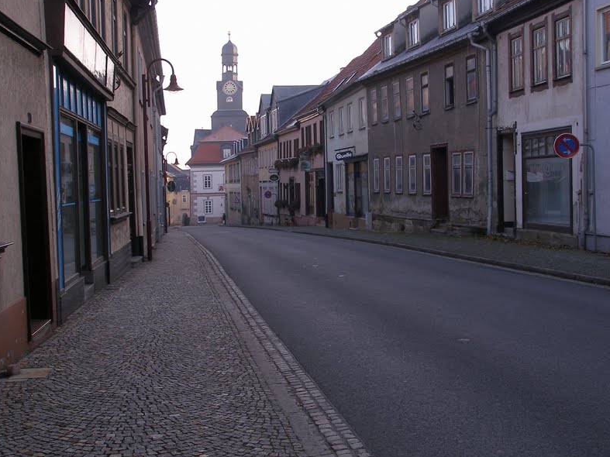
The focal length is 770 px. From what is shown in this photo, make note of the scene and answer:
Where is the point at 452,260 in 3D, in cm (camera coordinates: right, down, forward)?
(356, 77, 1864)

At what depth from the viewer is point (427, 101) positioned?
2906cm

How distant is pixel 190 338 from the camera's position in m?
9.01

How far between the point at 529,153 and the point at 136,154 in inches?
443

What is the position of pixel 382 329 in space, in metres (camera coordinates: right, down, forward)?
(0.94, 1.23, 9.44)

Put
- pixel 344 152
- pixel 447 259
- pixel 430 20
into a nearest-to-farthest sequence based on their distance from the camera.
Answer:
pixel 447 259 → pixel 430 20 → pixel 344 152

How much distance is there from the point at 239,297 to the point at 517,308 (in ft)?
14.8

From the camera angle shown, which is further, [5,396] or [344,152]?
[344,152]

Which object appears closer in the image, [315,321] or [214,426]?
[214,426]

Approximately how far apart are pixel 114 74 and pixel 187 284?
4639 millimetres

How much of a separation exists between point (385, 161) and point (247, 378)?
27745mm

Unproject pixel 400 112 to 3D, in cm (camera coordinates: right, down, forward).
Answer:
(398, -484, 3203)

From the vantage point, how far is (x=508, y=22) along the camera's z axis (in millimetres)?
22603

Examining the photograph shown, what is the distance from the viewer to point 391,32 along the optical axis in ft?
114

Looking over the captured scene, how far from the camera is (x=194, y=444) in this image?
5.19 meters

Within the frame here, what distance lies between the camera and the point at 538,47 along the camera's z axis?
830 inches

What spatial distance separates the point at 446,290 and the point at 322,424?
7.50 m

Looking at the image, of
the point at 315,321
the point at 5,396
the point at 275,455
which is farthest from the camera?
the point at 315,321

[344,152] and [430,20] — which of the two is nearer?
[430,20]

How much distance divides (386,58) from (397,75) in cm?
407

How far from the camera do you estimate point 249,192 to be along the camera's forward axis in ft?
245

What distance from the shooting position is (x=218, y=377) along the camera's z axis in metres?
7.13

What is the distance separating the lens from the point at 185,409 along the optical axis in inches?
238
